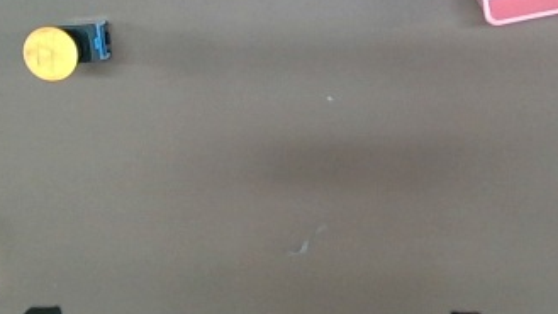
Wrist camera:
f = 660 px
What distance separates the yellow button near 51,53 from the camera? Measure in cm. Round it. 47
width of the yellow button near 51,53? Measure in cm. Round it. 4
